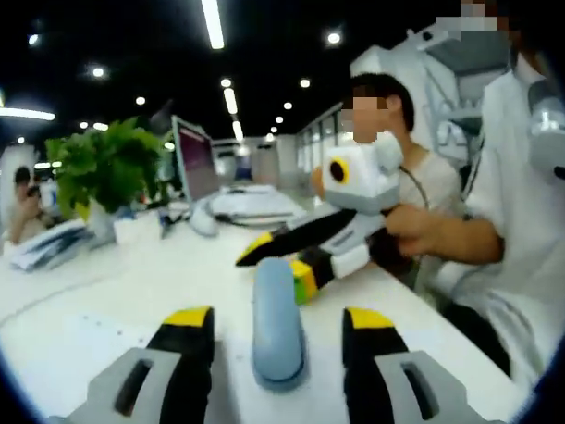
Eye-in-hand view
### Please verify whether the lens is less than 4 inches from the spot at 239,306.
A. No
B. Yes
A

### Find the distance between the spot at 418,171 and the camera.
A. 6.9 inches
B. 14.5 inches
B

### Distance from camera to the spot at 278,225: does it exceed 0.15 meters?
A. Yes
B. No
A

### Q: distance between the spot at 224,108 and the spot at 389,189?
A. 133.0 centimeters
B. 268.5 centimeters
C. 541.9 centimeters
C

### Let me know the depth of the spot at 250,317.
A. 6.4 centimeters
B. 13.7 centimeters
B

